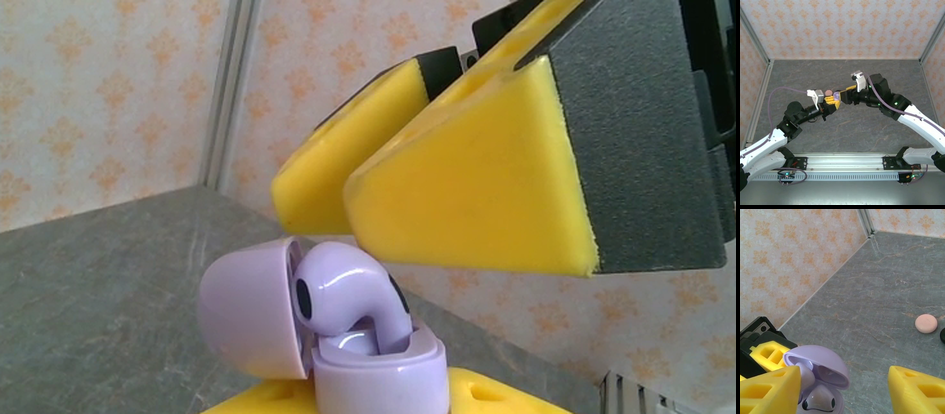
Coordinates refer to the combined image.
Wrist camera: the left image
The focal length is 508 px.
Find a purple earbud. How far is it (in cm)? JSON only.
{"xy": [353, 296], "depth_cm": 7.6}
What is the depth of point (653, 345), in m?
0.68
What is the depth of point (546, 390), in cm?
62.9
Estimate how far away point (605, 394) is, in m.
0.67
